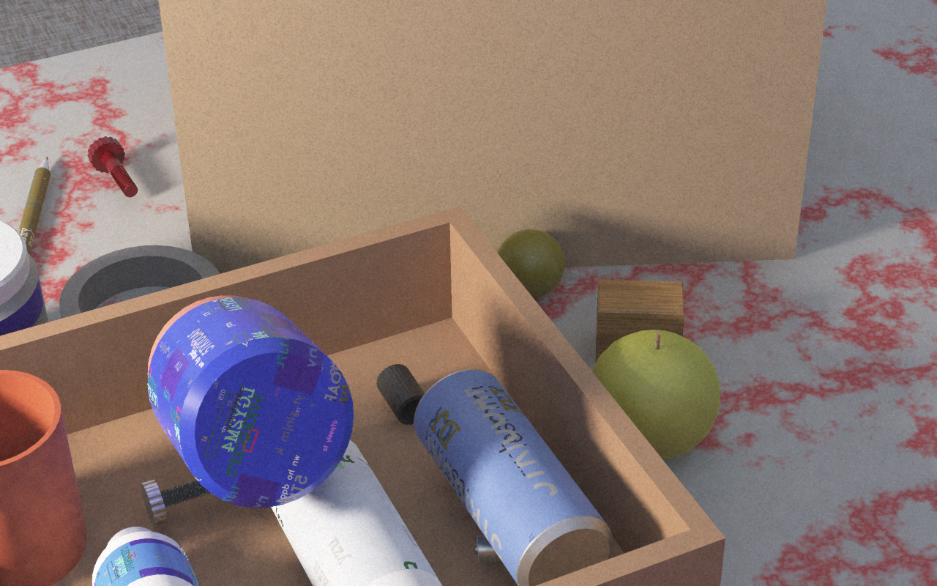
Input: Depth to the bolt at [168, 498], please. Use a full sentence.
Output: The bolt at [168, 498] is at a depth of 0.958 m.
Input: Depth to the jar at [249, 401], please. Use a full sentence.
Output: The jar at [249, 401] is at a depth of 0.851 m.
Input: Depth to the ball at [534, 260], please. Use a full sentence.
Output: The ball at [534, 260] is at a depth of 1.088 m.
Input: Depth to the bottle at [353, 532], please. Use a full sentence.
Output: The bottle at [353, 532] is at a depth of 0.882 m.
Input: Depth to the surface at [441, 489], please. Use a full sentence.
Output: The surface at [441, 489] is at a depth of 0.982 m.
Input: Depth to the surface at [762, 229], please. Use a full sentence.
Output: The surface at [762, 229] is at a depth of 1.130 m.
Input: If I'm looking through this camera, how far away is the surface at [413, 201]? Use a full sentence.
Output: Relative to the camera, the surface at [413, 201] sits at a depth of 1.104 m.
